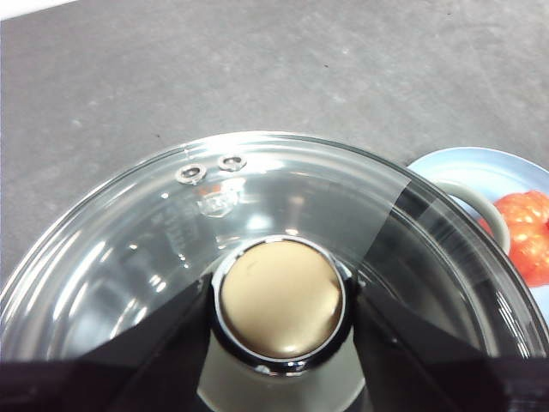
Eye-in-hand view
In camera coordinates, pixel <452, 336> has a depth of 8.7cm.
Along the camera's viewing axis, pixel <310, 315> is 11.0cm out.
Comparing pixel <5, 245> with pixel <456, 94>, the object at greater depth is pixel <456, 94>.
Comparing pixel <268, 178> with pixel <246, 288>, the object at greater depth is pixel <268, 178>.
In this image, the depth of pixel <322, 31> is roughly 53.7cm.
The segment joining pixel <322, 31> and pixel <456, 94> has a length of 19.7cm.
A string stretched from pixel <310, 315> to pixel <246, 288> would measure 2.0cm.
